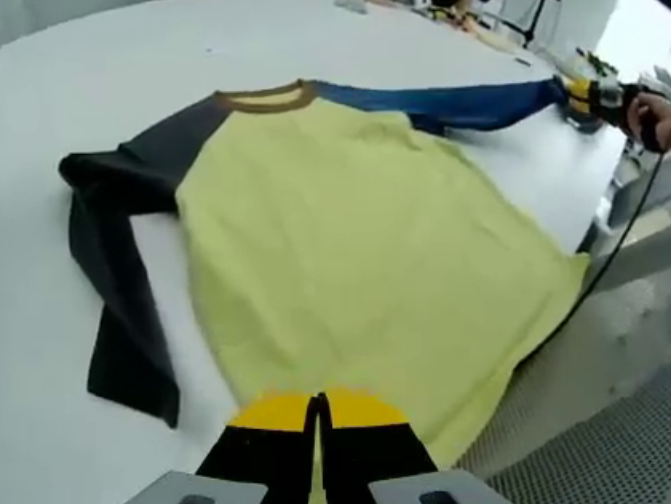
(1) Depth of the dark sleeve located at [117, 268] from the viewer? (in m)
Solution: 0.179m
(2) camera to the blue sleeve located at [436, 104] longer than camera to the surface at [77, 264]? (Y/N)
Solution: Y
(3) Of the surface at [433, 39] and the yellow shirt located at [349, 252], is the latter farther from the camera? (Y/N)
Solution: N
(4) Next, the distance between the surface at [523, 199] and the surface at [214, 55]. (in m)
Solution: 0.505m
(5) how far the dark sleeve located at [117, 268] from the yellow shirt located at [349, 252]
(in m)
Solution: 0.167m
